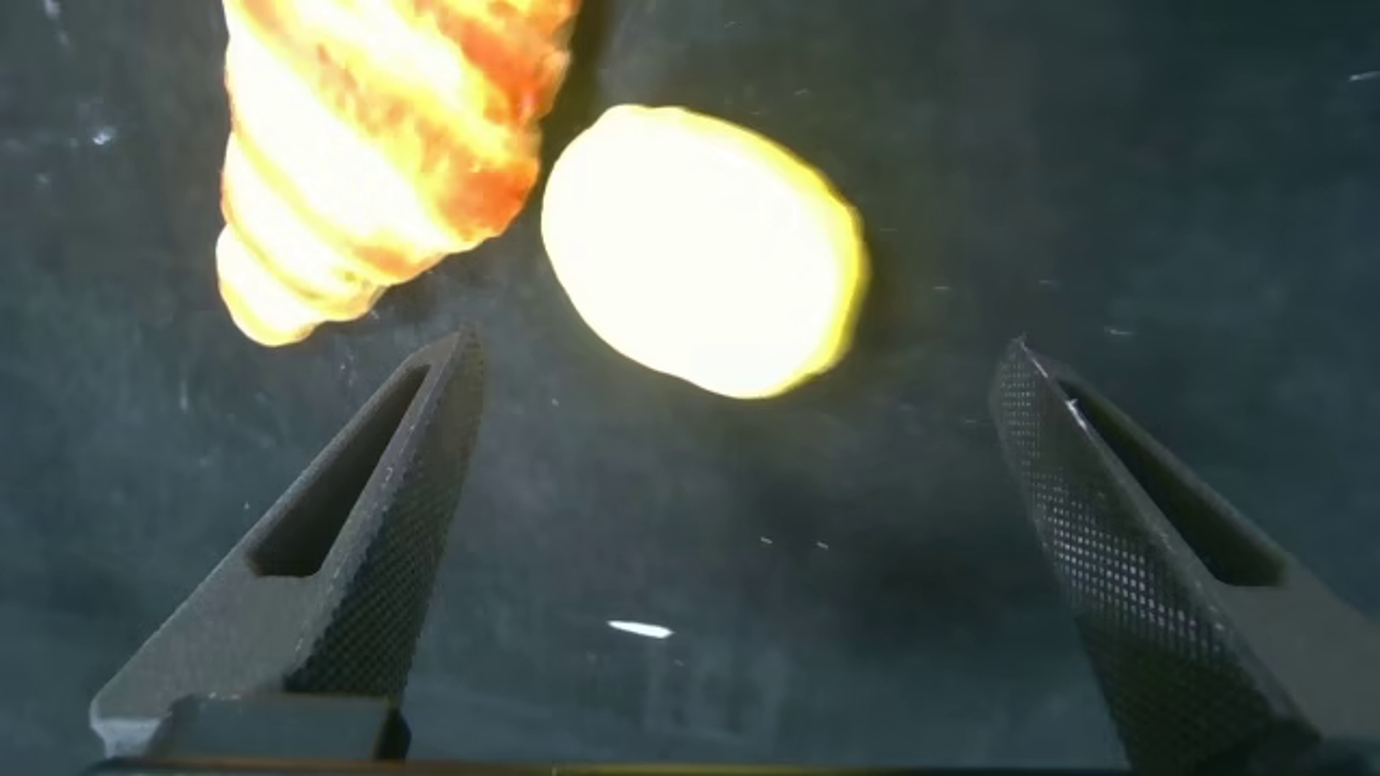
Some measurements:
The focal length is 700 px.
(1) To put the golden striped croissant @ (391, 89) where the yellow lemon @ (701, 233) is, should it go right or left in the photo?
Solution: Right
(2) For the yellow lemon @ (701, 233) to reach the golden striped croissant @ (391, 89), which vertical direction in the image does it need to move?
Solution: Up
(3) Quick check: is the yellow lemon @ (701, 233) more than 180 mm wide?
Solution: No
